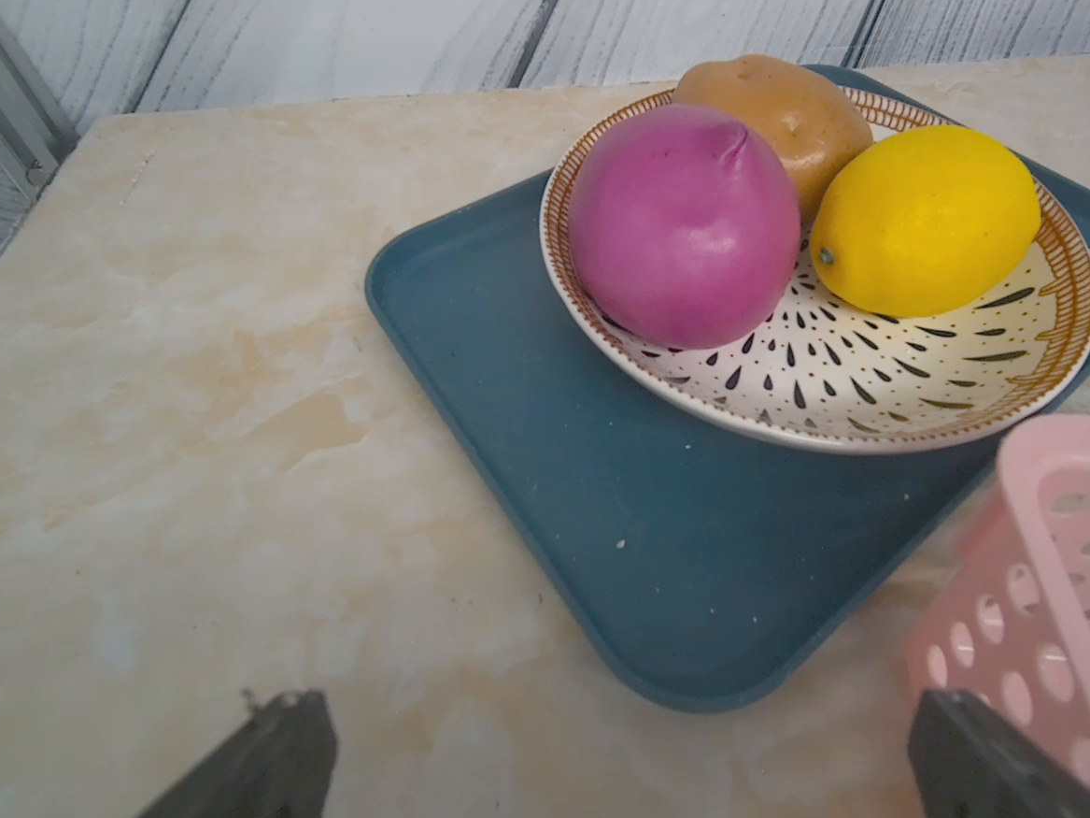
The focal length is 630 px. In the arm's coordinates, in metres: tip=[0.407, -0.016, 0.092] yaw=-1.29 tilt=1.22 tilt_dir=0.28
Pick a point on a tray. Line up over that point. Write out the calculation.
Tray: pixel (655, 537)
Going straight down, the gripper lands at: (589, 793)
Offset right in the image ≈ 0.020 m
Offset up in the image ≈ 0.062 m
Image right, in the arm's axes = (cos(yaw), sin(yaw)) = (cos(-1.29), sin(-1.29)) = (0.277, -0.961)
Image up, in the arm's axes = (-sin(yaw), cos(yaw)) = (0.961, 0.277)
Move = offset right × image right + offset up × image up = 0.020 × (0.277, -0.961) + 0.062 × (0.961, 0.277) = (0.065, -0.002) m
Target = tip + move = (0.407, -0.016) + (0.065, -0.002) = (0.472, -0.018) m
Length of the move = √(0.065² + (-0.002)²) = 0.065 m
Lined up already (within 0.02 m)? 0.065 ≥ 0.02, so no
